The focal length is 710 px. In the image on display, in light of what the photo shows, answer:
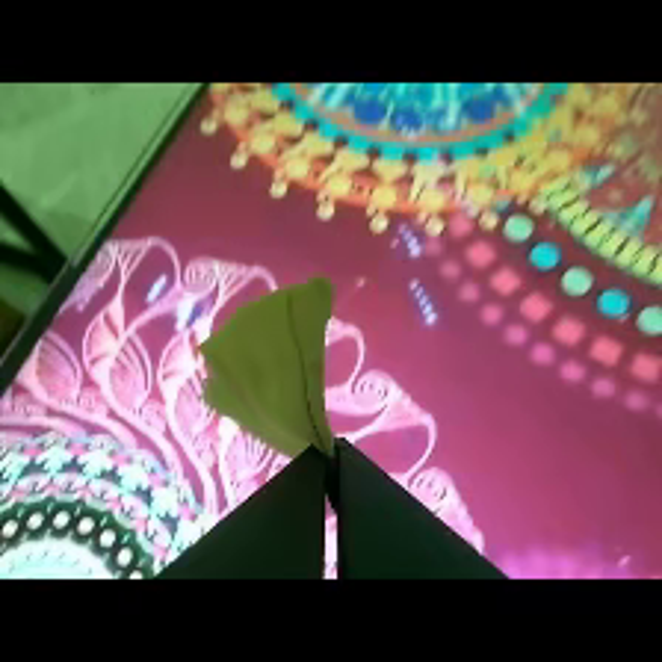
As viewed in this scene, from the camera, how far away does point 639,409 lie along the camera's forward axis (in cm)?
52.4

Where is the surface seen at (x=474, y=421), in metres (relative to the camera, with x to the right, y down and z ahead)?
(0.124, 0.059, 0.532)

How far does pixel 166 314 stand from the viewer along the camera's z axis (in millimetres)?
591

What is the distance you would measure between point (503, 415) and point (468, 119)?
275mm

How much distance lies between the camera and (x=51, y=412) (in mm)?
568

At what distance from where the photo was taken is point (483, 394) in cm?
53.9

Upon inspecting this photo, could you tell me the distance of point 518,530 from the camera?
0.499 meters

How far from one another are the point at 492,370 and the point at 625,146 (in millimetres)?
239

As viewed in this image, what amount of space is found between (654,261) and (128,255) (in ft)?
1.431

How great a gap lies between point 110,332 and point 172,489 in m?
0.145

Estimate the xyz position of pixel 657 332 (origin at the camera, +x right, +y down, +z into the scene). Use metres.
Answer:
(0.268, -0.008, 0.545)

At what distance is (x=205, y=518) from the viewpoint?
52.3cm

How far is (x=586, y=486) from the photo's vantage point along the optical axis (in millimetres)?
506

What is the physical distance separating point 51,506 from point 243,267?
9.56 inches

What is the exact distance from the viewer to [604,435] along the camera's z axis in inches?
20.44

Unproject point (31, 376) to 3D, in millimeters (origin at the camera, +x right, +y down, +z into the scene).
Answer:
(-228, 28, 582)

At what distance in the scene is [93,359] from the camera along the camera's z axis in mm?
582

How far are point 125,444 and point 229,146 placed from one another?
0.286 metres
